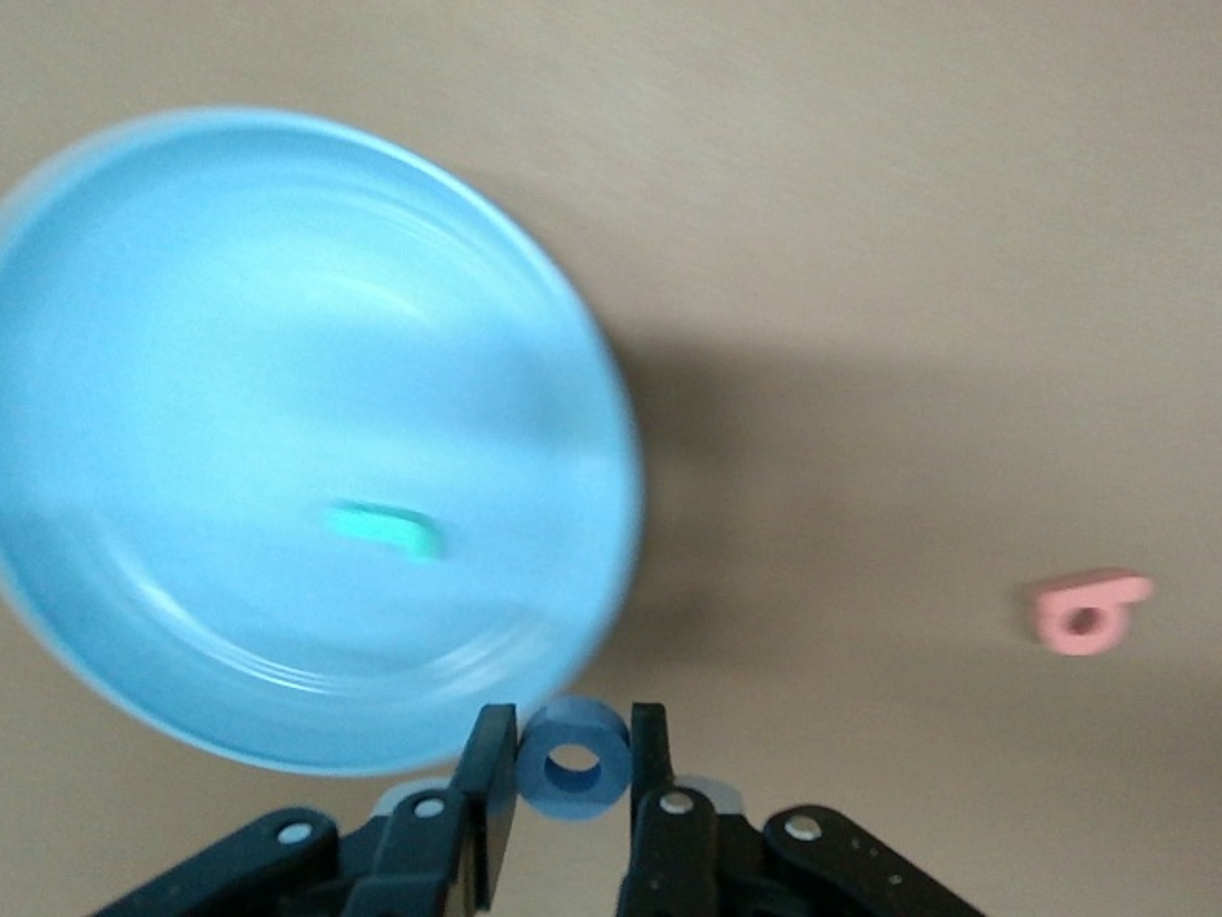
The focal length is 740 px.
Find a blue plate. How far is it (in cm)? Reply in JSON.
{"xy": [319, 467], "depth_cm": 23.1}
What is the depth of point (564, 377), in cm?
20.9
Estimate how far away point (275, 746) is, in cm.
24.0
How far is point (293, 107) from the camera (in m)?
0.207
